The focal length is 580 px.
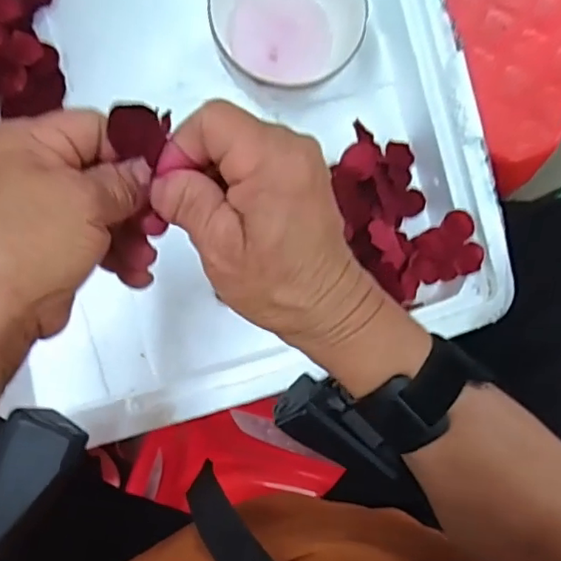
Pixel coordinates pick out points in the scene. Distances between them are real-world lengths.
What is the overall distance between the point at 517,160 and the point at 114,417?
429mm

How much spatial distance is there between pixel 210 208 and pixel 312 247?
46 millimetres

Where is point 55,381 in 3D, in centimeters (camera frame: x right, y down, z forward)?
(-17.7, 8.0, 43.2)

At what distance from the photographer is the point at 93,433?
38.4 centimetres

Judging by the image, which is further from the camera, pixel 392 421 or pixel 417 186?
pixel 417 186

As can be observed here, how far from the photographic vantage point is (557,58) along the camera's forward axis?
0.602m

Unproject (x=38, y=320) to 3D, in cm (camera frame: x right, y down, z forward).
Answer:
(-10.4, 1.8, 24.0)

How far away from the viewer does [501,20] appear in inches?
23.18

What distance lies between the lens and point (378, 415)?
0.265 m

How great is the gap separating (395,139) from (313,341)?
299 millimetres

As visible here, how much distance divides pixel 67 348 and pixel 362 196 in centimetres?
25.5

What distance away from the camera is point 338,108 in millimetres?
512

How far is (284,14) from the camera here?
48.5cm

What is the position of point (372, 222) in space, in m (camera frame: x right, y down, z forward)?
(0.066, -0.039, 0.463)

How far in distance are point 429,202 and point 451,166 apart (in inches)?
1.47

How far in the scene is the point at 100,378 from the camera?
44.2cm

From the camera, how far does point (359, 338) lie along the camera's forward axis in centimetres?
25.7

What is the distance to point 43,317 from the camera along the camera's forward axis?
24.2cm

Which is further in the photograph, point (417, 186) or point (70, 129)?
point (417, 186)

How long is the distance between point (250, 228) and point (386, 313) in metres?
0.075
